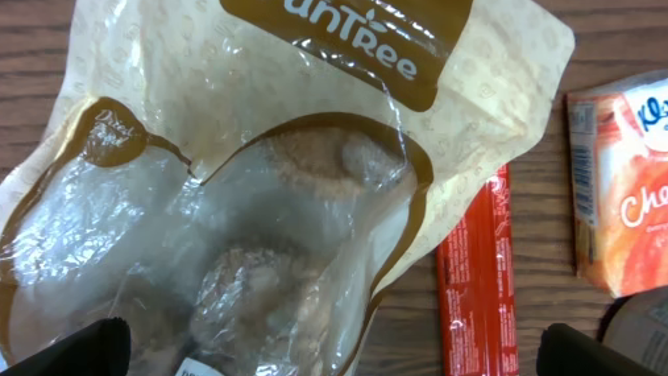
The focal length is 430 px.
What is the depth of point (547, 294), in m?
0.175
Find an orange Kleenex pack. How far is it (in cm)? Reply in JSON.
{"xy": [656, 177], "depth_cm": 14.6}
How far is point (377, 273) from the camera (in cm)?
15.2
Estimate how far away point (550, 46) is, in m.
0.154
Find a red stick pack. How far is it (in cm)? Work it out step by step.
Pixel: (478, 297)
Endpoints: (439, 299), (514, 295)
Size in the image = √((514 - 439)² + (299 - 295)²) = 75 px
True size ≈ 2.8 cm
Depth = focal length × true size / size in the image = 430 × 2.8 / 75 = 16.1 cm
